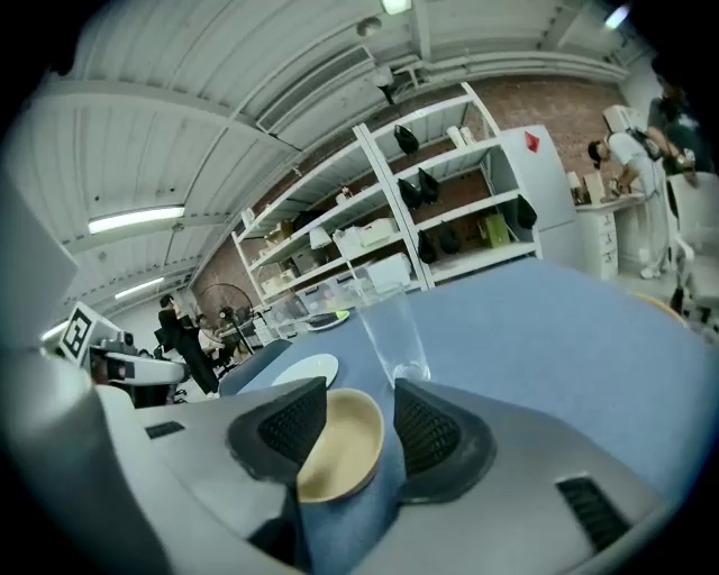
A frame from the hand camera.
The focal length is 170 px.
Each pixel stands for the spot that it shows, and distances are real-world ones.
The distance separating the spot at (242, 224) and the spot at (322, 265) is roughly 87 in.
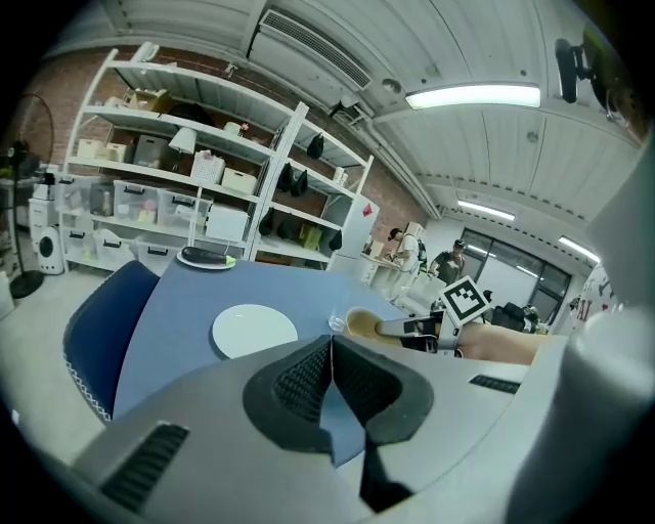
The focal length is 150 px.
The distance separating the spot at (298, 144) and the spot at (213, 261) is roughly 76 in.
